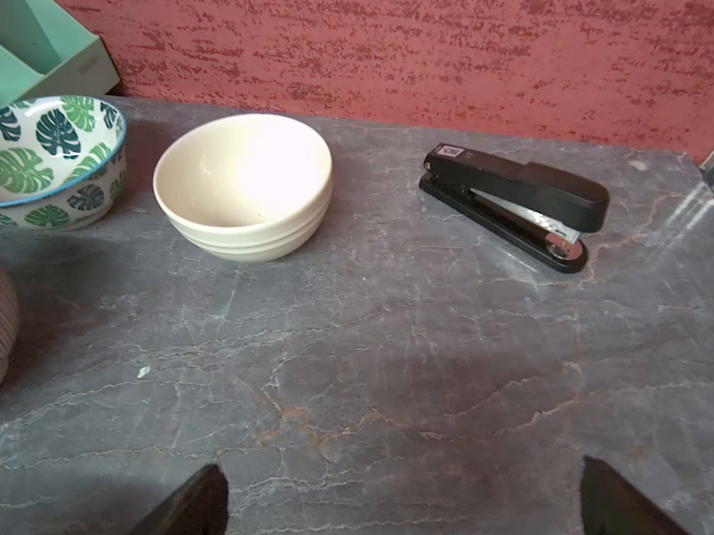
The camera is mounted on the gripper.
### In gripper terms, how much left/right and up/down until the tool tip points at the stapler near column 515, row 204? Answer in a sentence.
Shift it 9 cm right and 1 cm up.

### In the wrist camera image, what side-to-side and up-down translation aligns the tool tip with the cream bowl near column 243, row 187? Answer in a sentence.
The move is 12 cm left and 2 cm up.

